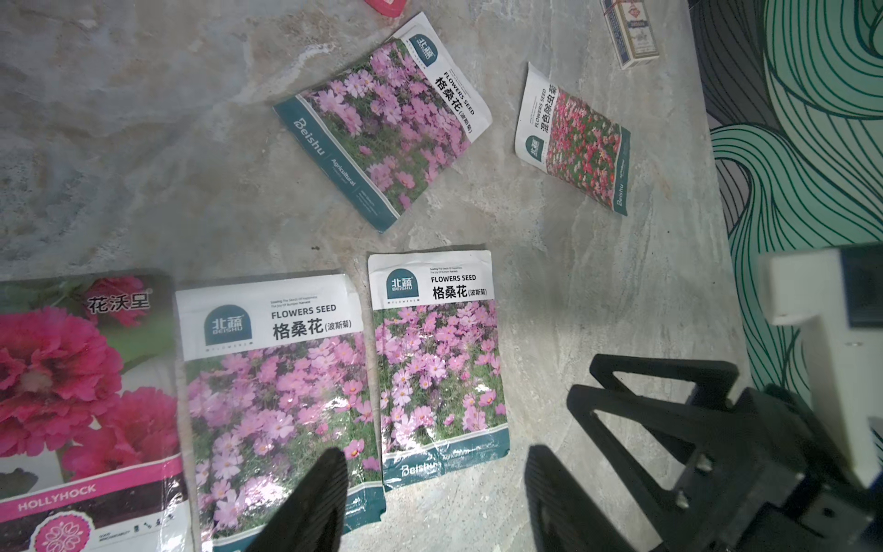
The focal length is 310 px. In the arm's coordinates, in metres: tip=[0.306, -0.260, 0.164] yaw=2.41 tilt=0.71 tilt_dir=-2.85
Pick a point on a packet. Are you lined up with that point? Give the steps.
Packet: pixel (443, 403)
Where the gripper would land if lowered straight down: (353, 378)
Offset right in the image ≈ 0.074 m
Offset up in the image ≈ -0.025 m
Image right, in the arm's axes = (cos(yaw), sin(yaw)) = (cos(2.41), sin(2.41)) = (-0.744, 0.668)
Image up, in the arm's axes = (-sin(yaw), cos(yaw)) = (-0.668, -0.744)
Move = offset right × image right + offset up × image up = 0.074 × (-0.744, 0.668) + (-0.025) × (-0.668, -0.744) = (-0.038, 0.068) m
New position = tip + move = (0.306, -0.260) + (-0.038, 0.068) = (0.268, -0.192) m
Length of the move = √((-0.038)² + 0.068²) = 0.078 m
Lined up (within 0.02 m)? 0.078 ≥ 0.02, so no
